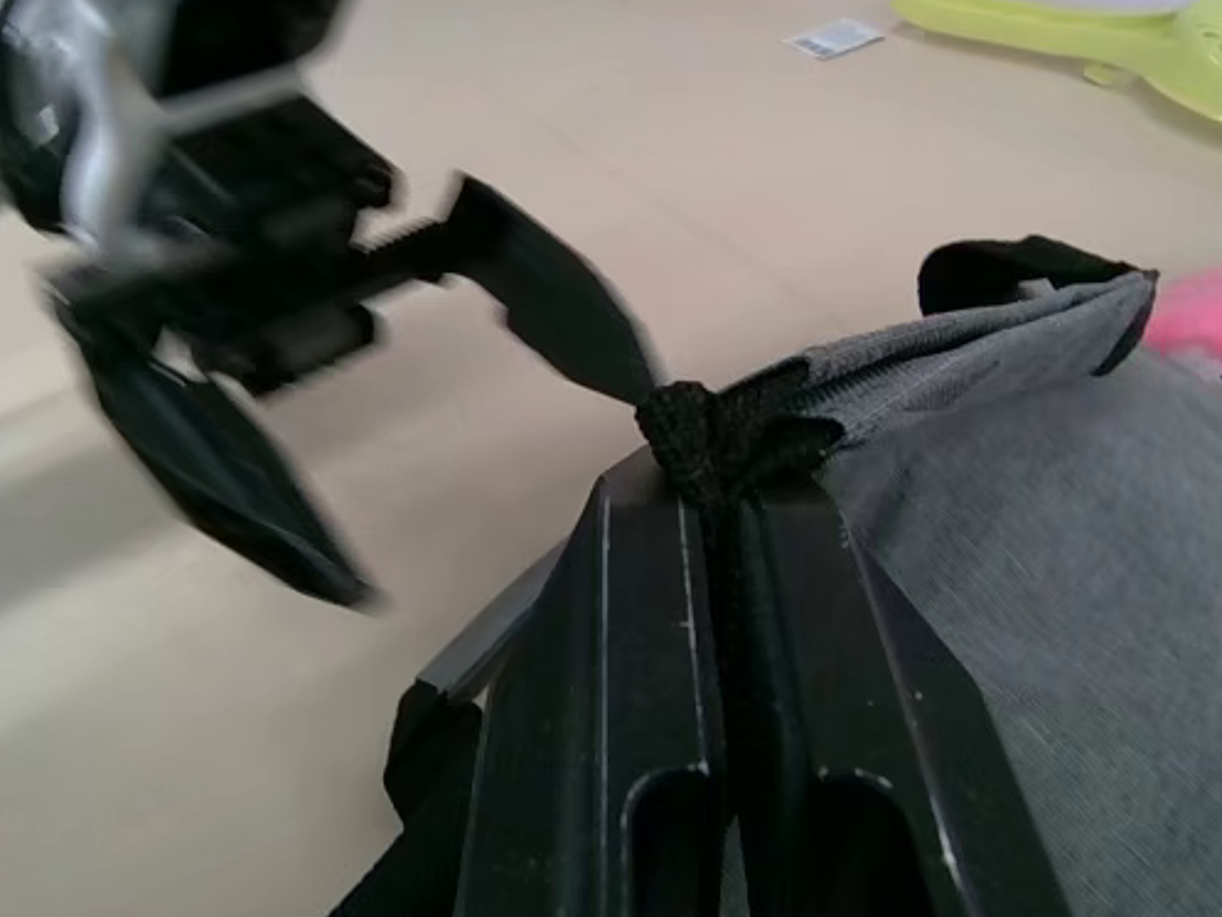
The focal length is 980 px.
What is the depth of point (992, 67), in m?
0.566
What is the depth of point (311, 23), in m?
0.187
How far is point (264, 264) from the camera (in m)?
0.201
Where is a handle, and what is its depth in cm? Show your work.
Pixel: (1119, 40)
Opposite edges: (894, 2), (1161, 43)
Size in the image = sqrt((1161 - 894)^2 + (43 - 2)^2) = 270 px
Physical size ≈ 15.4 cm
Depth = focal length * physical size / size in the image = 980 * 15.4 / 270 = 55.9 cm
